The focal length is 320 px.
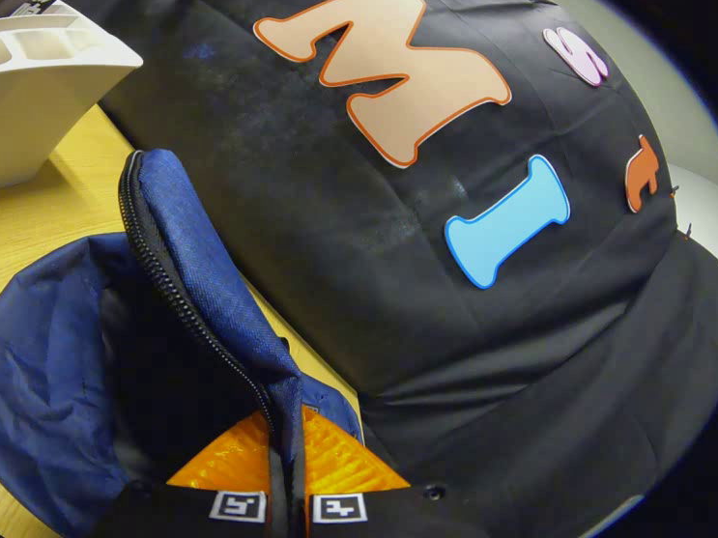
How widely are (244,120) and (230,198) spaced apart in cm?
15.6

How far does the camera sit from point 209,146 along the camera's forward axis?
17.38 inches

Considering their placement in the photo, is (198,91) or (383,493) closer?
(383,493)

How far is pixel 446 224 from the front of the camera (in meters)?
0.520

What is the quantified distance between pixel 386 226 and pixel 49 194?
484mm

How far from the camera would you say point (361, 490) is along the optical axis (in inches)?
2.78

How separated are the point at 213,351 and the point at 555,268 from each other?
700 millimetres

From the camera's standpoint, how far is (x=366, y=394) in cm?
64.9

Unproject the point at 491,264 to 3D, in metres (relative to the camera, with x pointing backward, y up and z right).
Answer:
(-0.558, 0.012, 0.256)

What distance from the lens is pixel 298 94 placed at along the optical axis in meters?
0.420

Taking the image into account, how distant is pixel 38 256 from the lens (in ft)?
0.509

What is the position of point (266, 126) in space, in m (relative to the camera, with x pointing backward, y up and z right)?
(-0.437, 0.266, -0.138)

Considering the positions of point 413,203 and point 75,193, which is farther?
point 413,203

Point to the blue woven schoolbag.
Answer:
(59,374)

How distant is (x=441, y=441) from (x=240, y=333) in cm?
87.2

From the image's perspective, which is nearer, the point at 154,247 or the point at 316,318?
the point at 154,247

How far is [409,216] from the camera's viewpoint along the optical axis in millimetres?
511

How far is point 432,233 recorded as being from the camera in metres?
0.524
